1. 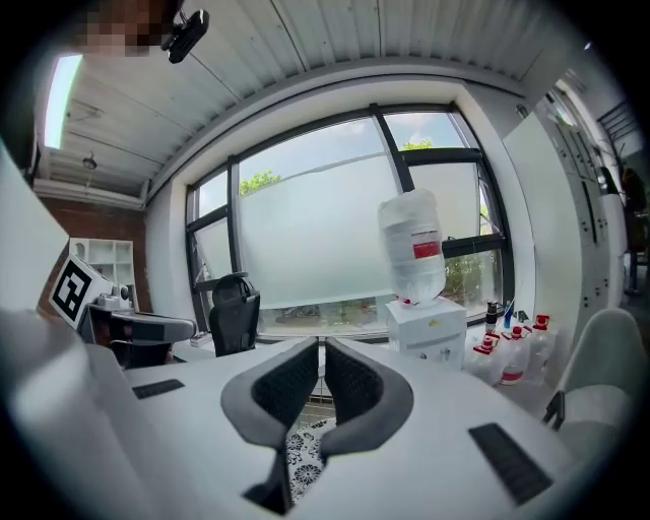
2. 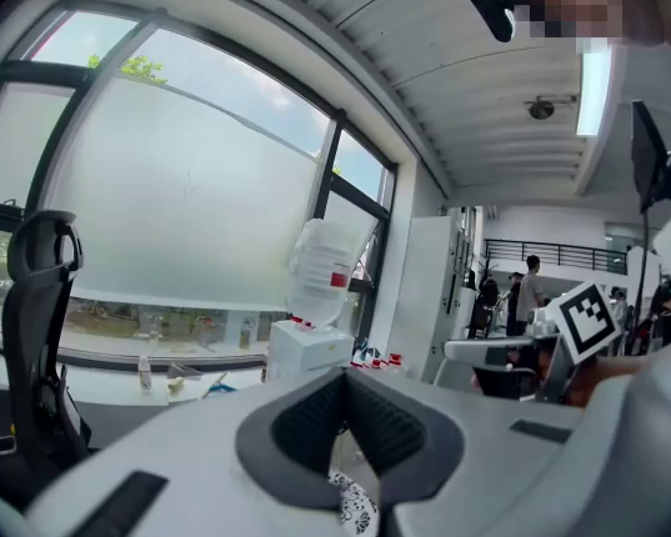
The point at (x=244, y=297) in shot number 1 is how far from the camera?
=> approximately 2.5 ft
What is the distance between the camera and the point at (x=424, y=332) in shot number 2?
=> approximately 4.9 ft
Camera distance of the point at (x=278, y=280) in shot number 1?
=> approximately 4.7 ft
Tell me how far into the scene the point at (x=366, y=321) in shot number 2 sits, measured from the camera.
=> approximately 6.4 ft
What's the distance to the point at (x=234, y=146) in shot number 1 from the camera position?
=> approximately 4.4 ft
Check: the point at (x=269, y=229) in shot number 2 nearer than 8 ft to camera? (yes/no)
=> yes
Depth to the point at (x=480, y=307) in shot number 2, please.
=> approximately 8.0 ft
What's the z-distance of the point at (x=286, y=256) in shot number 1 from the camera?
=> approximately 4.6 ft
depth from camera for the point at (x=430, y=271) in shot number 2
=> approximately 5.1 ft
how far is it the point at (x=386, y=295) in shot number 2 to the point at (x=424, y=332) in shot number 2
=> approximately 1.7 ft
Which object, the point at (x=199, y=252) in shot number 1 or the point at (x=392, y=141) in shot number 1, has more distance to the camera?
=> the point at (x=199, y=252) in shot number 1
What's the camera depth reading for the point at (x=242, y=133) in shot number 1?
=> approximately 3.9 ft
